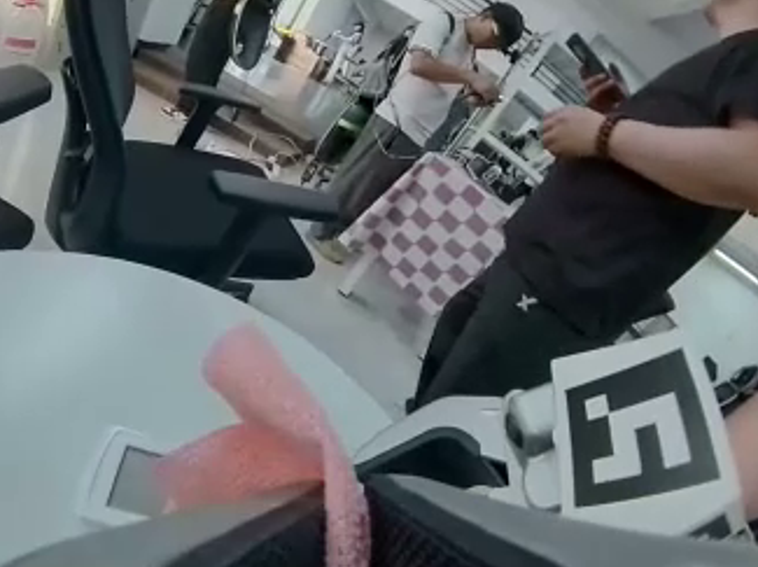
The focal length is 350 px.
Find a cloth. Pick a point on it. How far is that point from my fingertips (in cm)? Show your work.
Where the fingertips would meet: at (380, 469), depth ≈ 11.0 cm
Cloth: at (432, 232), depth ≈ 140.4 cm
Forward = object depth - fingertip depth = 140.4 - 11.0 = 129.4 cm
Right of the fingertips ≈ 30.4 cm
Down from the fingertips ≈ -36.2 cm
Total distance = √(forward² + right² + down²) = √(129.4² + 30.4² + (-36.2)²) = 137.8 cm
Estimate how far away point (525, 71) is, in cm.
212.7
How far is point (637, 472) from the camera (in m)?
0.096
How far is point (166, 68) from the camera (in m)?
2.566
